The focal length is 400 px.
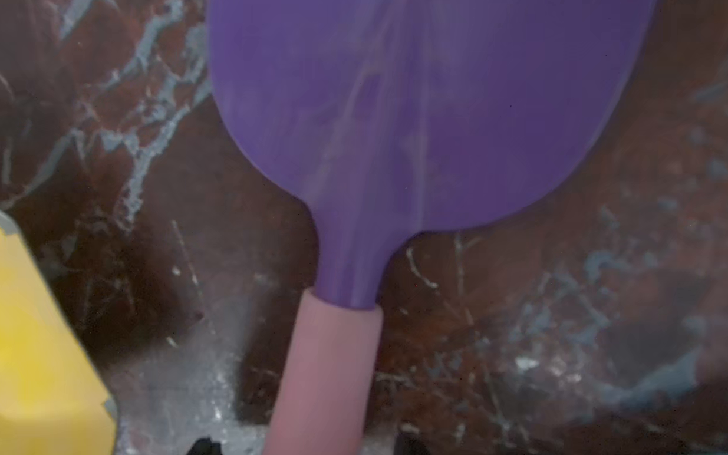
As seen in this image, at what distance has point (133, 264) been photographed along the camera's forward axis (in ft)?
0.304

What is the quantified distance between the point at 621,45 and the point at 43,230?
0.131m

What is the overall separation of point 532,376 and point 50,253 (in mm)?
120

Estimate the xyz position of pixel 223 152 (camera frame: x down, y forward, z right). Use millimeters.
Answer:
(-16, 86, -32)

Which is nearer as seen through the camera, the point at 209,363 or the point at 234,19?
the point at 234,19

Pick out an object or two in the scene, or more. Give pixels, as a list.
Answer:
- pink handle (318, 373)
- purple trowel (427, 56)

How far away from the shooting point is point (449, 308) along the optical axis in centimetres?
9.1

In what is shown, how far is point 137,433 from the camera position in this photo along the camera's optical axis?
0.104 m

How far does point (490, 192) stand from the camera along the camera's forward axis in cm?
8.1

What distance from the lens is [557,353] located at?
91mm

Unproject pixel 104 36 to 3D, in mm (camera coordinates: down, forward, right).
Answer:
(-40, 81, -58)

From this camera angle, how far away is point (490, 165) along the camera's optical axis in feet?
0.258

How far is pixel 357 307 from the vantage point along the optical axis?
0.268 feet

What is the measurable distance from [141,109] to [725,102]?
0.113 metres

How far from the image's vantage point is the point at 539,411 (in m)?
0.095

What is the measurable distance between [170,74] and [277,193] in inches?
1.34
